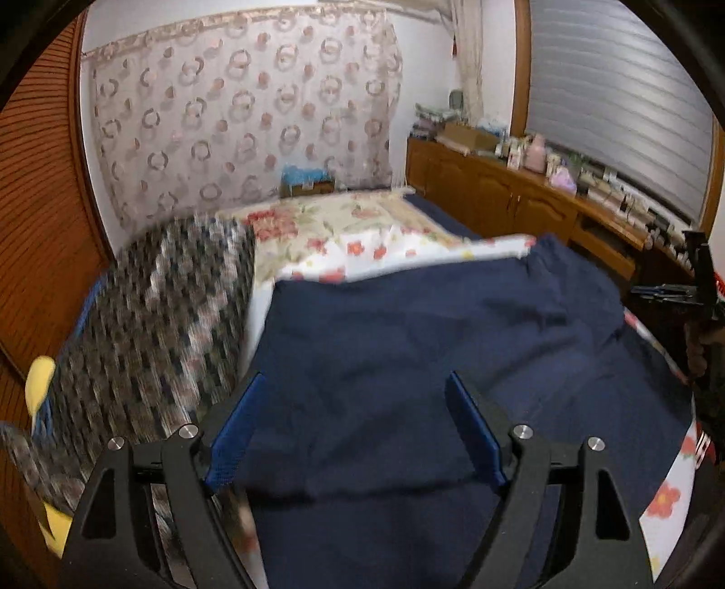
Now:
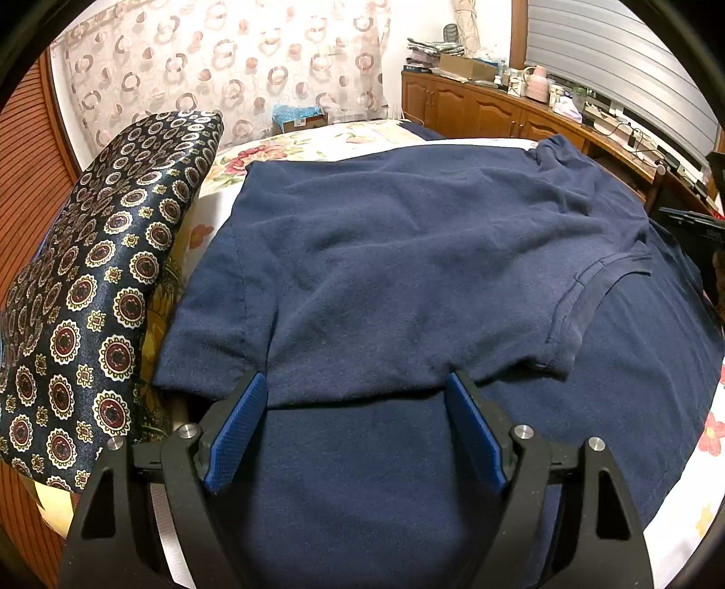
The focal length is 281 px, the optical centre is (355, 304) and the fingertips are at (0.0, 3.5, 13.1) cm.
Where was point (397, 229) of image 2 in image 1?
[405, 362]
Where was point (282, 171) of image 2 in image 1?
[308, 292]
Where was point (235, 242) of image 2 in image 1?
[276, 369]
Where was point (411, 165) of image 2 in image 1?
[418, 288]
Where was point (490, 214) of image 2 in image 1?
[481, 342]
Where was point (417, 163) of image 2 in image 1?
[422, 286]
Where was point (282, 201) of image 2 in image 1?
[310, 326]
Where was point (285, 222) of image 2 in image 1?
[314, 350]
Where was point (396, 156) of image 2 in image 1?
[405, 278]
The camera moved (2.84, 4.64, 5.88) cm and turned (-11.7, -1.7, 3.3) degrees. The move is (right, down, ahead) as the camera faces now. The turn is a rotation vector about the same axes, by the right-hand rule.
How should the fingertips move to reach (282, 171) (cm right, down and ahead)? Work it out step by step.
In image 1: (308, 292)
Lens distortion: too large to triangulate
Depth by eye ≈ 20.6 cm
Right of the camera ≈ -5.9 cm
Down from the camera ≈ -10.9 cm
From the fingertips = (right, down, depth) - fingertips = (-5.9, -10.9, 20.6) - (0.0, 3.5, 13.1) = (-5.9, -14.4, 7.5) cm
Between the fingers? no
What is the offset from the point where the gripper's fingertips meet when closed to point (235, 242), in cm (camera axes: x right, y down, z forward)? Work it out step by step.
In image 1: (276, 369)
Lens distortion: too large to triangulate
Depth by eye ≈ 15.3 cm
Right of the camera ≈ -7.1 cm
Down from the camera ≈ -3.7 cm
From the fingertips = (right, down, depth) - fingertips = (-7.1, -3.7, 15.3) - (0.0, 3.5, 13.1) = (-7.1, -7.2, 2.2) cm
Between the fingers? no
